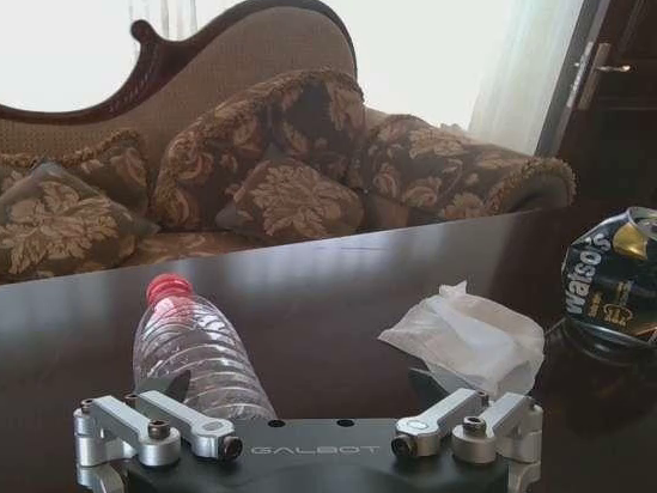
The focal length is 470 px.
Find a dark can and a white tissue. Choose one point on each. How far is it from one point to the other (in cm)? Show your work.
Dark can: pixel (610, 263), depth ≈ 34.9 cm
White tissue: pixel (472, 341), depth ≈ 31.9 cm
Difference across the image ≈ 12.8 cm
Depth difference = 34.9 − 31.9 = 3.0 cm
Total distance = √(difference across the image² + depth difference²) = √(12.8² + 3.0²) = 13.1 cm
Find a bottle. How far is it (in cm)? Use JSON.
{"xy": [184, 333], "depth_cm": 24.8}
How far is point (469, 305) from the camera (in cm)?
35.5
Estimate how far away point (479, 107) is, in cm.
219.9
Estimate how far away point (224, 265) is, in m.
0.451
